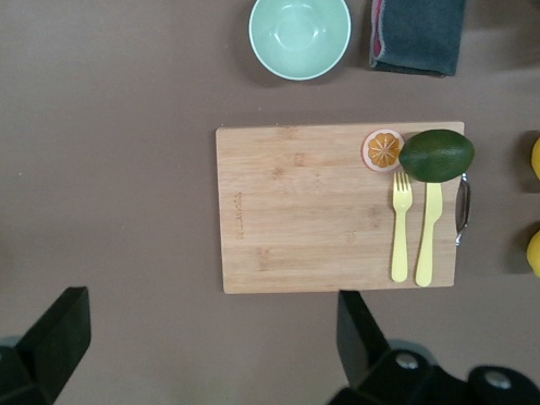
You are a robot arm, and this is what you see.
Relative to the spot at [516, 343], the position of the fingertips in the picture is higher.
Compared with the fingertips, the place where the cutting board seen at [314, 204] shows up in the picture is higher.
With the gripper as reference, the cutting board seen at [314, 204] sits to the right.
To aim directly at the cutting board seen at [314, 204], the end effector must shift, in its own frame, down.
